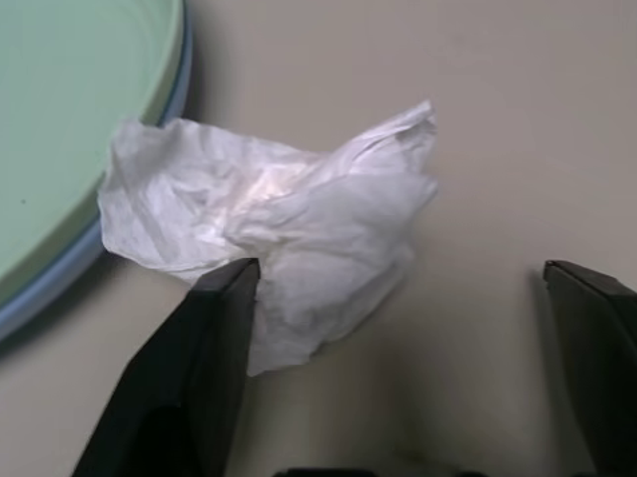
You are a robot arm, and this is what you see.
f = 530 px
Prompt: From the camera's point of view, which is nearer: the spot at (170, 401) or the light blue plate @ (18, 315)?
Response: The spot at (170, 401) is nearer.

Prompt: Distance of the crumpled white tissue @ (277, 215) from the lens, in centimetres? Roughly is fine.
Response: Its depth is about 12 cm.

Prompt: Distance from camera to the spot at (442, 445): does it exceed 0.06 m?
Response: Yep

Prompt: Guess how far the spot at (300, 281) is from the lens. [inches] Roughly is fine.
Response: Approximately 5 in.

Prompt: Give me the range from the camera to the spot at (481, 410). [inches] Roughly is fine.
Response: It's about 5 in away.

